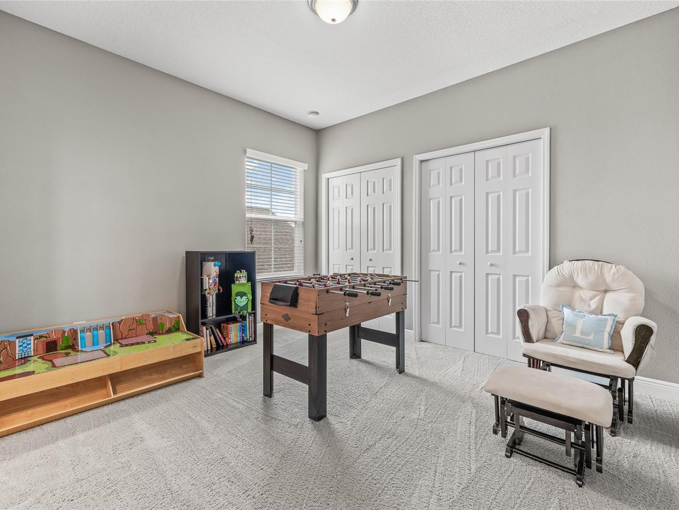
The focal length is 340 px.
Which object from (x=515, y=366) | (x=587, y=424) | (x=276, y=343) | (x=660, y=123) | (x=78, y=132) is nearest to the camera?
(x=587, y=424)

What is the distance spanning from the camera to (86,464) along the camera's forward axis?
1859 mm

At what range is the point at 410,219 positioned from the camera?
4.12 m

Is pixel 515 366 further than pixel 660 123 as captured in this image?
No

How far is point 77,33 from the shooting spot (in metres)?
2.92

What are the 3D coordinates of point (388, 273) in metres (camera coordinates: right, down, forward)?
(0.62, 0.24, 4.31)

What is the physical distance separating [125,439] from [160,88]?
3.19 metres

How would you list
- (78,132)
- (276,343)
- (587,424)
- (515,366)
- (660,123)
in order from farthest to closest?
(276,343) → (78,132) → (660,123) → (515,366) → (587,424)

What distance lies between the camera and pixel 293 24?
2724 millimetres

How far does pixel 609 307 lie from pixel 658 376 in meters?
0.72

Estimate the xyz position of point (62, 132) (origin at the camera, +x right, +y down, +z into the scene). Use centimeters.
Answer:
(-231, -103, 295)

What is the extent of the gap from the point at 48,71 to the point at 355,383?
3.58 meters

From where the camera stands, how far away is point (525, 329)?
8.31 feet

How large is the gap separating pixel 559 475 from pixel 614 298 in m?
1.42

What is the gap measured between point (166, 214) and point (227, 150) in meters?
1.07

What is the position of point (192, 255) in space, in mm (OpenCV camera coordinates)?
(-1512, 2, 3604)

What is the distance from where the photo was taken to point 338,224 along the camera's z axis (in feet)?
16.3

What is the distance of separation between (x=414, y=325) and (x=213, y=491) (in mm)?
2831

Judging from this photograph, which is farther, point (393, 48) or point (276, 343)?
point (276, 343)

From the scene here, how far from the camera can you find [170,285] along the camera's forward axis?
3.64m

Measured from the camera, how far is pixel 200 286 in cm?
359

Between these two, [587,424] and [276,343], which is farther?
[276,343]

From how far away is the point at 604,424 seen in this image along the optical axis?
1.58 metres
